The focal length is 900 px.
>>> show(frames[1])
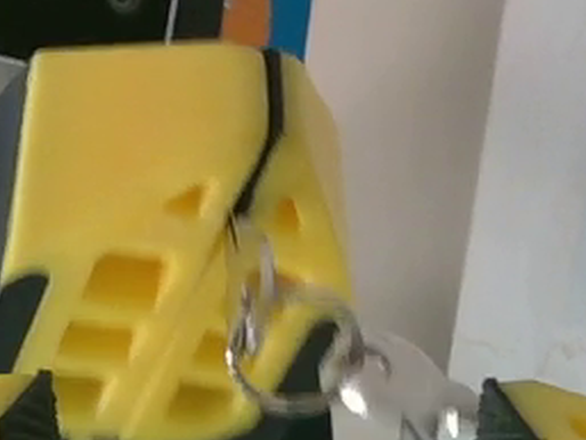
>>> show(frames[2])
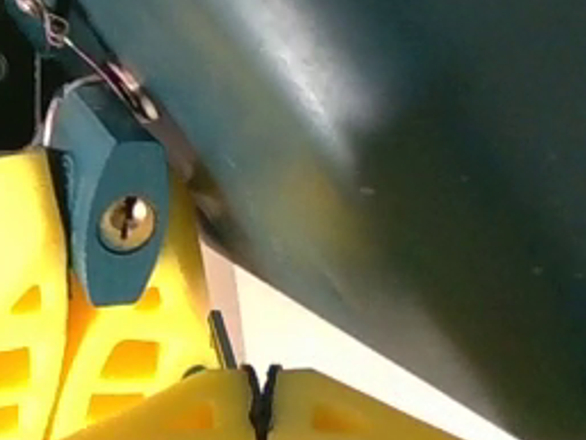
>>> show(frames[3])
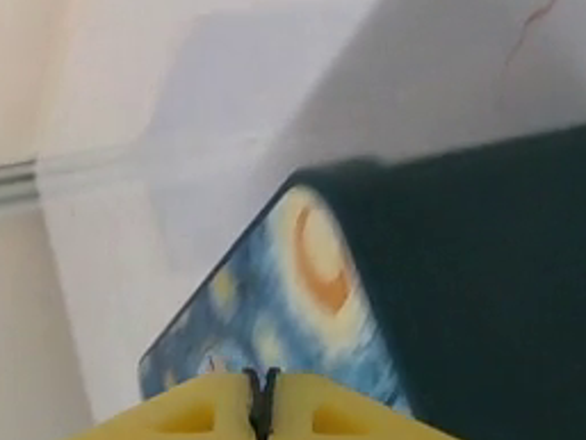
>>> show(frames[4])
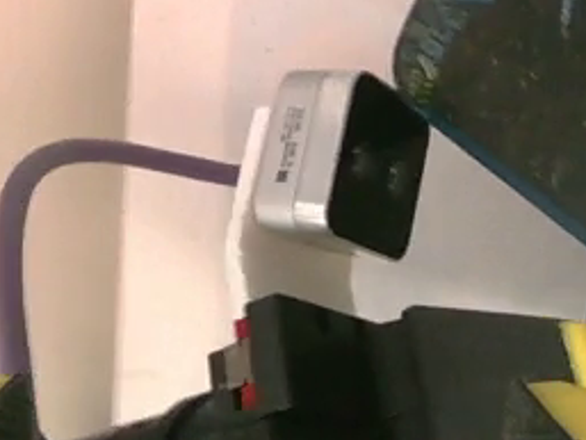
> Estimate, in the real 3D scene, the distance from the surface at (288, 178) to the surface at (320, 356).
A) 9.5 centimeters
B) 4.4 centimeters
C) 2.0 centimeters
B
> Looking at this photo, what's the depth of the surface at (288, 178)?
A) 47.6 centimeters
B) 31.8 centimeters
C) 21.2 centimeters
C
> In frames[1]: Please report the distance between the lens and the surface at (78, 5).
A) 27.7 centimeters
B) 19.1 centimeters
B
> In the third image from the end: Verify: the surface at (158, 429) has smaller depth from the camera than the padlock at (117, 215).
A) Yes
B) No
A
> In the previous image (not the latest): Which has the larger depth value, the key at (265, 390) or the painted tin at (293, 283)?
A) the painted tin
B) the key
A
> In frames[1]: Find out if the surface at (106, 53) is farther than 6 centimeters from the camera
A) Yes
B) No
A
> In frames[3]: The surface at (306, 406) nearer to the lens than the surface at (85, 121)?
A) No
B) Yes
B
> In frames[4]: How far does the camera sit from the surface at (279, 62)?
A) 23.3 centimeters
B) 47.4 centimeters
B
